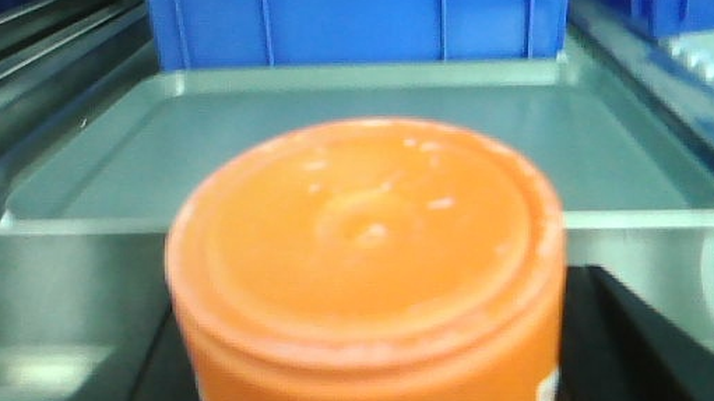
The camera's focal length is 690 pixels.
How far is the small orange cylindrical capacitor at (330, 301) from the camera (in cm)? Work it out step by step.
Physical span ≈ 4.3 cm
Opposite edges: (173, 301), (562, 301)
Span in pixels = 562 - 173 = 389 px
Depth = focal length × physical span / span in pixels = 690 × 4.3 / 389 = 7.6 cm
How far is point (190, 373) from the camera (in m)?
0.088
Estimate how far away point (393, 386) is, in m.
0.067
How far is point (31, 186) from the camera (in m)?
0.373
